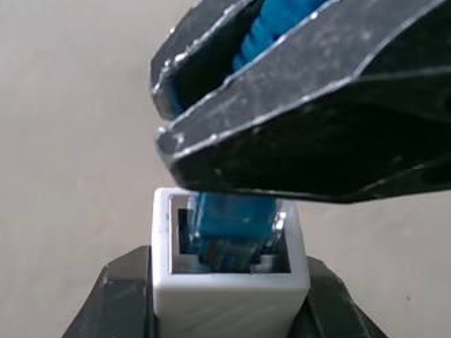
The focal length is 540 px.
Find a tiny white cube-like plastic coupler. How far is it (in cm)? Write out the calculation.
Pixel: (225, 322)
Edges: (153, 290), (306, 290)
Size in the image = 306 − 153 = 153 px
Physical size ≈ 2.1 cm
Depth = focal length × physical size ÷ size in the image = 540 × 2.1 ÷ 153 = 7.4 cm
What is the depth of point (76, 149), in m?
0.12
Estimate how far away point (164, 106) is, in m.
0.08
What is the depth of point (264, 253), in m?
0.08
